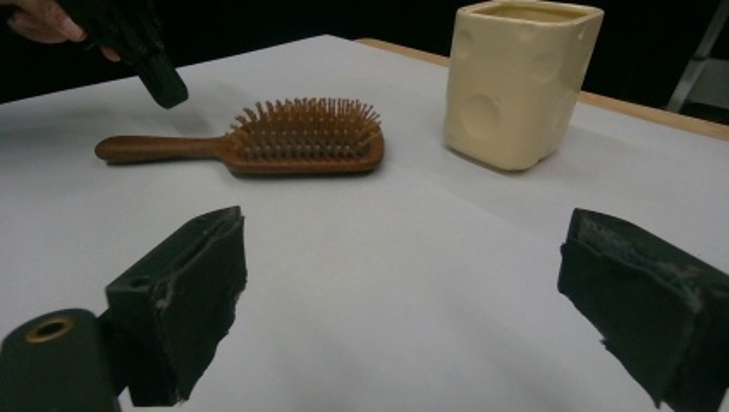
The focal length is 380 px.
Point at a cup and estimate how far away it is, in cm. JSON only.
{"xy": [516, 81], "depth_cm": 24.8}
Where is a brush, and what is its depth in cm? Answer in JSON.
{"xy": [284, 143], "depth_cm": 29.0}
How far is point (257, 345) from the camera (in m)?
0.18
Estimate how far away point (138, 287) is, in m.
0.06
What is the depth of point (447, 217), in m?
0.25
